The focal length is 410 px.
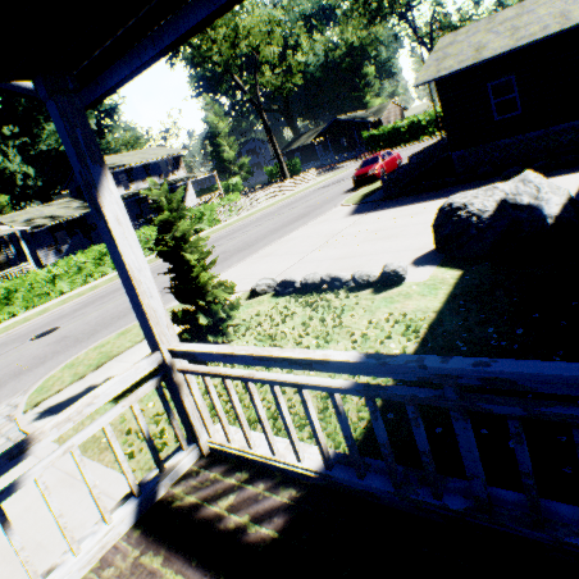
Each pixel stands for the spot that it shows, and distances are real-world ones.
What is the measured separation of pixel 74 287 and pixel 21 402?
1538cm

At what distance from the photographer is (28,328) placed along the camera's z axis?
692 inches

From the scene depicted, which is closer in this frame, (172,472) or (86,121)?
(86,121)

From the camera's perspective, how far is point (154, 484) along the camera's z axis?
360 centimetres

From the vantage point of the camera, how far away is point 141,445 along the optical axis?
640cm

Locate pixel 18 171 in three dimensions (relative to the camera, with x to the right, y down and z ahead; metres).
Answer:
(-36.05, -15.85, 52.40)

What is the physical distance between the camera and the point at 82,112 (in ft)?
10.3

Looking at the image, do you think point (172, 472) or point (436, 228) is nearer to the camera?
point (172, 472)

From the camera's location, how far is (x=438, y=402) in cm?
228

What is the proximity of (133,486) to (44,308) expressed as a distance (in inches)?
804

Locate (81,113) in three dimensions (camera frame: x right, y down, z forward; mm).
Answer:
(-1670, -1416, 3118)

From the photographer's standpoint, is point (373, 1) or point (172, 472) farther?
point (373, 1)

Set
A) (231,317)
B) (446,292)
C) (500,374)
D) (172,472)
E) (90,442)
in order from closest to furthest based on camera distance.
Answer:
(500,374)
(172,472)
(90,442)
(446,292)
(231,317)

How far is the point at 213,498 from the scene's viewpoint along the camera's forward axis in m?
3.42

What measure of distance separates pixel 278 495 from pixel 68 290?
910 inches

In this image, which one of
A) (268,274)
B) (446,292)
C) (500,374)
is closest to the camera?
(500,374)

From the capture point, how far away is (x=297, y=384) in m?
2.88

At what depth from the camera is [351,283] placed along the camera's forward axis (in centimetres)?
988

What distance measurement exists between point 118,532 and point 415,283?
697 centimetres

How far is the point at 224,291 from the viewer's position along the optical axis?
28.0ft

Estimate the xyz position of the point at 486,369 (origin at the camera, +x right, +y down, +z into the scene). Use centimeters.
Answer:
(93, 37, 202)

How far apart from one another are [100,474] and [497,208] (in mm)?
8756

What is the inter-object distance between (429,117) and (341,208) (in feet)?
116
